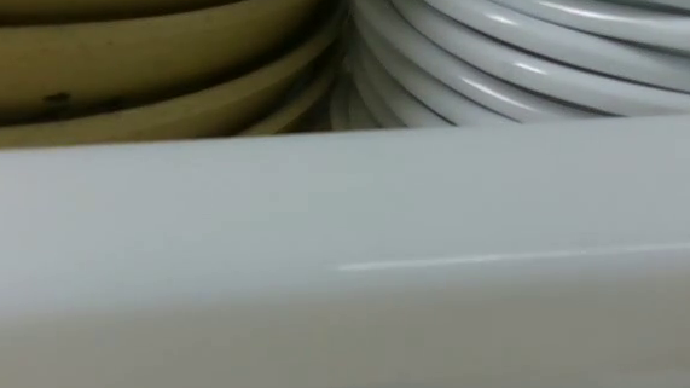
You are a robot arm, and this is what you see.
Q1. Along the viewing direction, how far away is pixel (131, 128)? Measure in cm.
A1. 22.6 cm from the camera.

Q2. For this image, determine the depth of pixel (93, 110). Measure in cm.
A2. The depth is 22.3 cm.

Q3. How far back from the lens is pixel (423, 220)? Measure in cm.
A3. Close to 14.4 cm.

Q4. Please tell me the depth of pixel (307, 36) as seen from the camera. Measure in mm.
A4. Approximately 268 mm.

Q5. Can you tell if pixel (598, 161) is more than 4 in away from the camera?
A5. Yes.

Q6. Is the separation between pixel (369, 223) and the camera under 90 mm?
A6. No.

